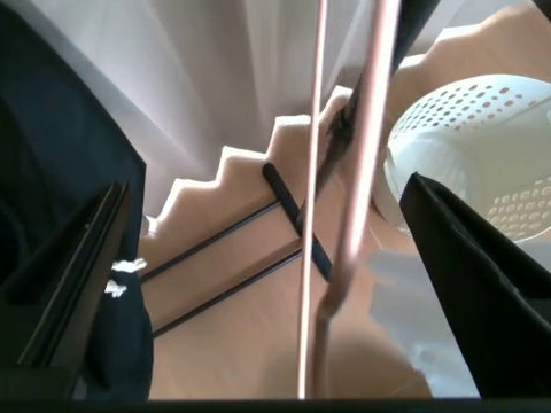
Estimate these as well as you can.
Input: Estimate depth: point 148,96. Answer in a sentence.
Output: Point 148,96 is at a depth of 59.1 centimeters.
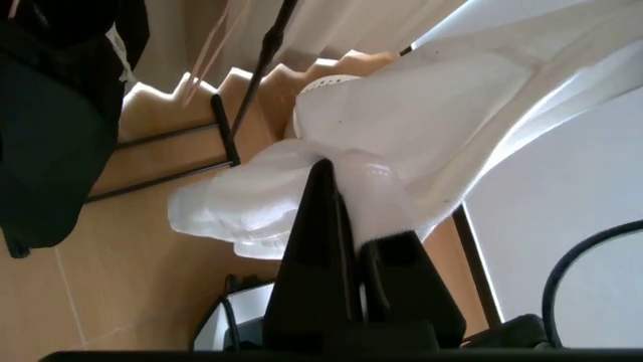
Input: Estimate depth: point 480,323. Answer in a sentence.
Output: Point 480,323 is at a depth of 172.5 centimeters.
